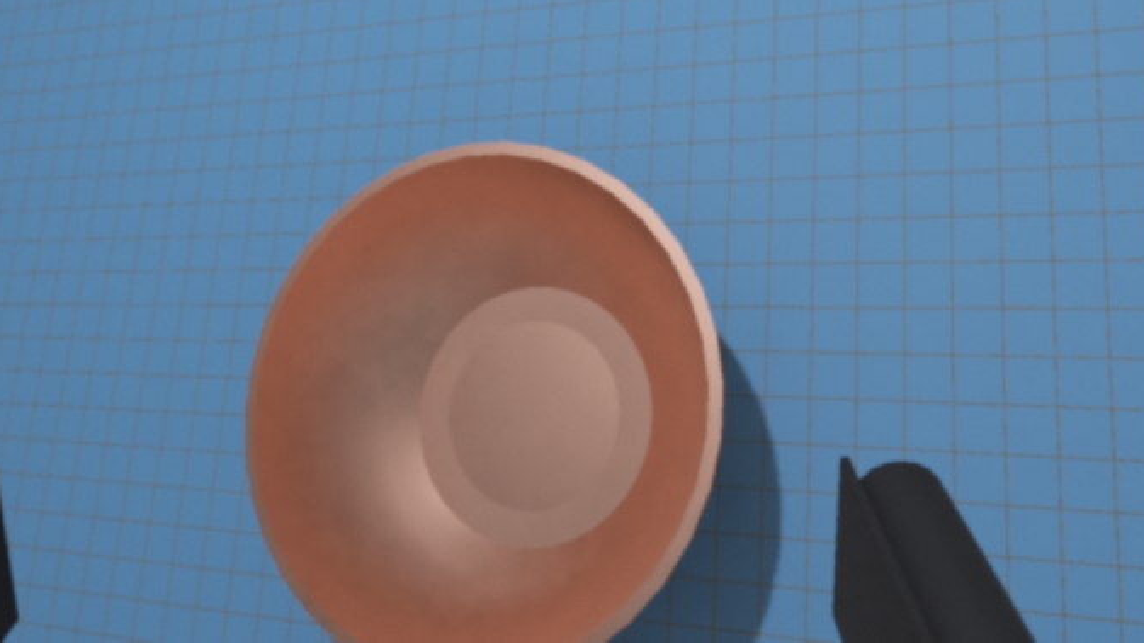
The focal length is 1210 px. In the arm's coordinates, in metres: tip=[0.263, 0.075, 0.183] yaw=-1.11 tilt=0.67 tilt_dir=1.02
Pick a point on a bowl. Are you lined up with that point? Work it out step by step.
Bowl: at (483, 405)
Going straight down, the gripper lands at: (775, 537)
Offset right in the image ~ -0.074 m
Offset up in the image ~ 0.035 m
Image right, in the arm's axes = (cos(yaw), sin(yaw)) = (cos(-1.11), sin(-1.11)) = (0.445, -0.896)
Image up, in the arm's axes = (-sin(yaw), cos(yaw)) = (0.896, 0.445)
Move = offset right * image right + offset up * image up = -0.074 * (0.445, -0.896) + 0.035 * (0.896, 0.445) = (-0.002, 0.082) m
New position = tip + move = (0.263, 0.075) + (-0.002, 0.082) = (0.261, 0.157) m
Length of the move = sqrt((-0.002)**2 + 0.082**2) = 0.082 m
Lined up (within 0.02 m)? 0.082 >= 0.02, so no
